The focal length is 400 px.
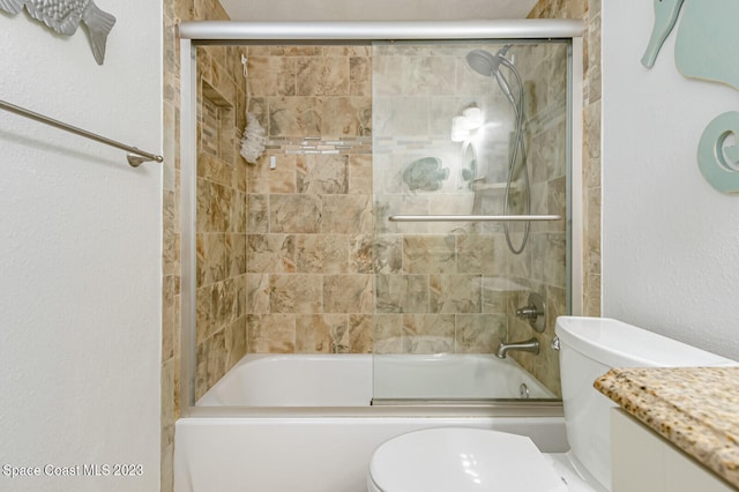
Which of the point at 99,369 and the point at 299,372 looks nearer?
the point at 99,369

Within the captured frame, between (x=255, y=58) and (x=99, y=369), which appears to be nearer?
(x=99, y=369)

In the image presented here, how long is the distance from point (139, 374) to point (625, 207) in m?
1.65

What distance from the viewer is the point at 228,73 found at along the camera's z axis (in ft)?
6.74

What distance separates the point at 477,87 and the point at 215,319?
1.53m

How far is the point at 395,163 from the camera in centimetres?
155

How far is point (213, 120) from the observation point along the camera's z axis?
6.55 feet

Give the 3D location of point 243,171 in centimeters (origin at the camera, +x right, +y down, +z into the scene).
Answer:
(-75, -44, 236)

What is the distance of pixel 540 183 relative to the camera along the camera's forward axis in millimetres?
1567

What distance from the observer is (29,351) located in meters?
0.84

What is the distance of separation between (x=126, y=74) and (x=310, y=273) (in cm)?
149

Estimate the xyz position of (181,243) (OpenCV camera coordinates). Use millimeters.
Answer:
(-725, -11, 1541)

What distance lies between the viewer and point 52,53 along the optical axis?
889mm

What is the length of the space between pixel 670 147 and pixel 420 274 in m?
0.87

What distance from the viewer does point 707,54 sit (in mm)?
955

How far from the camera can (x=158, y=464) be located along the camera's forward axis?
1366mm

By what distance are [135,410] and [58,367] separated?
394 millimetres

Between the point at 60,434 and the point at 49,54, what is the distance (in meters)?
0.86

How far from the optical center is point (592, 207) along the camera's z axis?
1.47m

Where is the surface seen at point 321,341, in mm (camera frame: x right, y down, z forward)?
(-295, 587, 2459)

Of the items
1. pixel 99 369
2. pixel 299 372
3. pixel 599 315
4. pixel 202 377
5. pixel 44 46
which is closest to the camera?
pixel 44 46

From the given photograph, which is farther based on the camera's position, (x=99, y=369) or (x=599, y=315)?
(x=599, y=315)

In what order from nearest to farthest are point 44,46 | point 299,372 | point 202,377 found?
1. point 44,46
2. point 202,377
3. point 299,372
